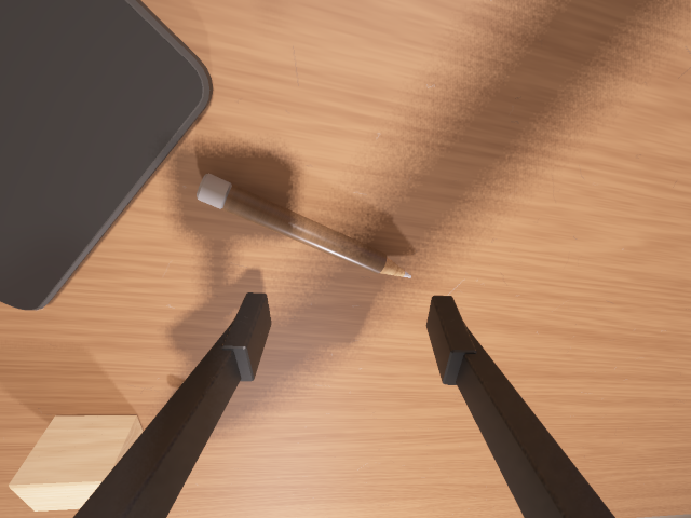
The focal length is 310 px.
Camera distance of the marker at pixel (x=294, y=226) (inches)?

5.5 in

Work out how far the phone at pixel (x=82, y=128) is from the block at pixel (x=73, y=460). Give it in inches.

8.4 in

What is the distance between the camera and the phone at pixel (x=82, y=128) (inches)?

4.4 in

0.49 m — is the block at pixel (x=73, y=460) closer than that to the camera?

yep

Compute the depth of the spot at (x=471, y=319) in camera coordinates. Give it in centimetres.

20.6 cm

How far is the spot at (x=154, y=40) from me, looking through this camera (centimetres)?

10.0 cm

